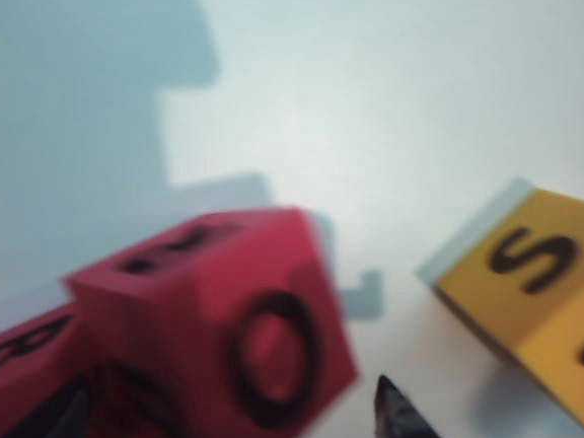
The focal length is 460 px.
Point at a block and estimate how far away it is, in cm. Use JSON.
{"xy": [217, 313], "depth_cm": 9.6}
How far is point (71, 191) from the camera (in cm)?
15.5
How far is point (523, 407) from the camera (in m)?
0.185
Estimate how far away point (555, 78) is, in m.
0.159
